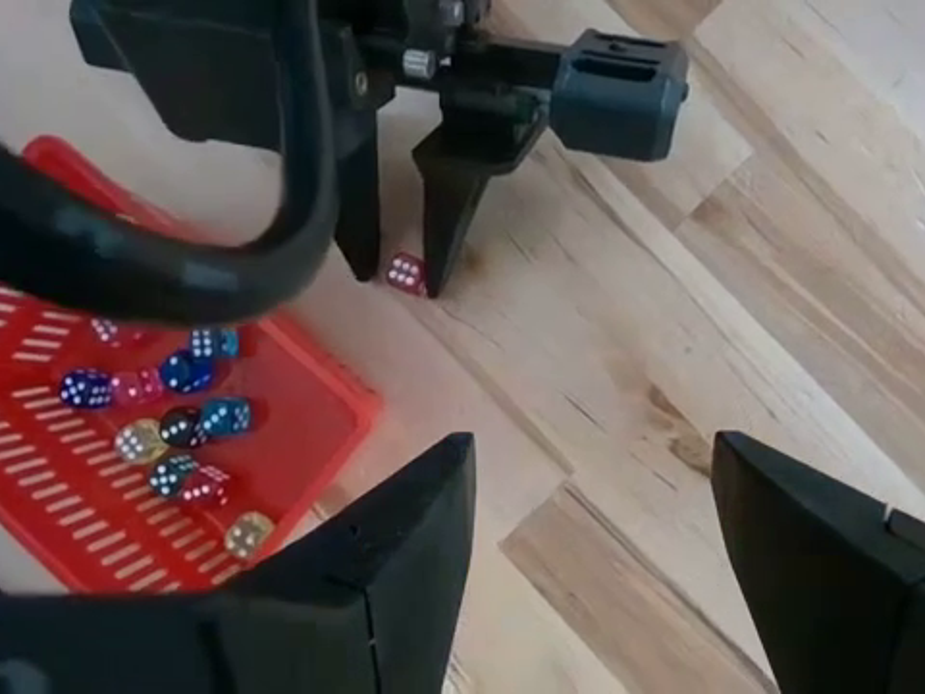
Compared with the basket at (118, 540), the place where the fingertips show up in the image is higher.
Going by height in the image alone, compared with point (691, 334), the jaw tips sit lower.
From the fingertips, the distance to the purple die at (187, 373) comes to 20.7 centimetres.
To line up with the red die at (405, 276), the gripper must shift left.
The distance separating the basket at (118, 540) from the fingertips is 21.2 centimetres.
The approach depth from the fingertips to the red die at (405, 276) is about 14.7 centimetres.
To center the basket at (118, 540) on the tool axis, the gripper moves 16.7 centimetres left and 9.1 centimetres down.
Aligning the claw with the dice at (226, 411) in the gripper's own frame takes 13.6 centimetres left and 5.5 centimetres down.
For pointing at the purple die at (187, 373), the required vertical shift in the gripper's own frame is down.
